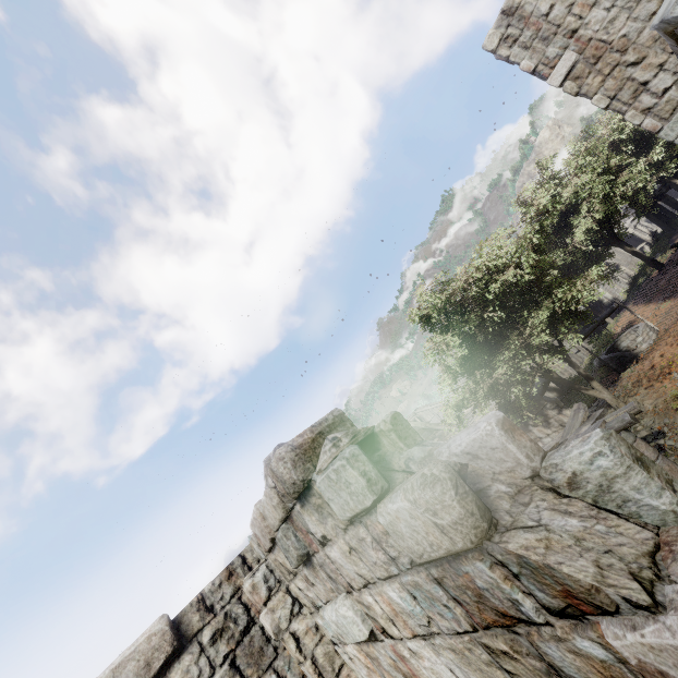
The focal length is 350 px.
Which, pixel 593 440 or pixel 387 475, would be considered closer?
pixel 593 440

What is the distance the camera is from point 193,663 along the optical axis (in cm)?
386

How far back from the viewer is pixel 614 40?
26.5ft

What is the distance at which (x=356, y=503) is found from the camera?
2310 mm

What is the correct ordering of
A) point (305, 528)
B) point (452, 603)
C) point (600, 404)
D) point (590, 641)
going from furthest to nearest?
point (600, 404), point (305, 528), point (452, 603), point (590, 641)

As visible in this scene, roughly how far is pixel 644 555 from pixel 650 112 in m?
10.8

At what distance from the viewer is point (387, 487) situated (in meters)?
2.25

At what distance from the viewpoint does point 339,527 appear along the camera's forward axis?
2.76 metres

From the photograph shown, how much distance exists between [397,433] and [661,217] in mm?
38244

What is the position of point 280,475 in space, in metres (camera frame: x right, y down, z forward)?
(-0.49, 1.16, 2.94)

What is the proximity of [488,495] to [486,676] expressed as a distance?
1.27 meters

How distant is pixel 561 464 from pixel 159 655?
4631 millimetres

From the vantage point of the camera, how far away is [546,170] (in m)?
19.3

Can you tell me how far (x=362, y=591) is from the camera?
9.60ft

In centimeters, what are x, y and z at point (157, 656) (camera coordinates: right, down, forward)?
(-197, 346, 376)

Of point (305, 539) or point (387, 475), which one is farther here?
point (305, 539)

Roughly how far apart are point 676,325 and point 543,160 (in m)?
12.0

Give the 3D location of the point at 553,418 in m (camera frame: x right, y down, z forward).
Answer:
(7.01, 2.59, 11.39)

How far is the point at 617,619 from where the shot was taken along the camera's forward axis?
1.38 meters

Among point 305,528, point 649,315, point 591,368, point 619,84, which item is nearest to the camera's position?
point 305,528

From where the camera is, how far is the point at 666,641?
1.22 metres

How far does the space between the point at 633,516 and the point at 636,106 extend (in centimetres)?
1067

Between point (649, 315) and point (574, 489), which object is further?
point (649, 315)
